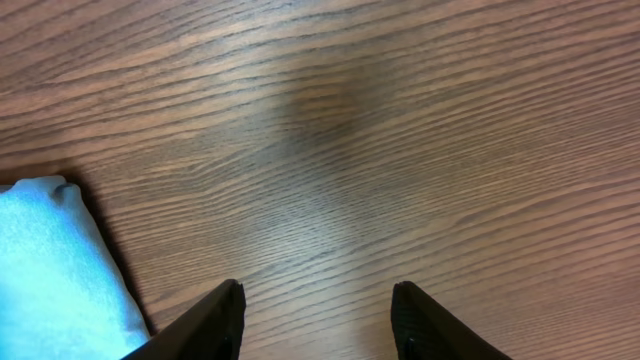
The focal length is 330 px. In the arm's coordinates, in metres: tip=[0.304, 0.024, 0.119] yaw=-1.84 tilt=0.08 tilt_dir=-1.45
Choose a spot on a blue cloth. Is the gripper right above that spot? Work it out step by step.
Blue cloth: at (70, 311)
Spot straight below the gripper: (304, 156)
Gap right in the image ~ -0.164 m
Gap up in the image ~ -0.102 m
Image right, in the arm's axes = (cos(yaw), sin(yaw)) = (cos(-1.84), sin(-1.84)) = (-0.266, -0.964)
Image up, in the arm's axes = (-sin(yaw), cos(yaw)) = (0.964, -0.266)
Move = gap right * image right + gap up * image up = -0.164 * (-0.266, -0.964) + (-0.102) * (0.964, -0.266) = (-0.055, 0.185) m
Target = tip + move = (0.304, 0.024) + (-0.055, 0.185) = (0.249, 0.209) m
Distance to move = sqrt((-0.055)**2 + 0.185**2) = 0.193 m
Lined up (within 0.02 m)? 0.193 >= 0.02, so no
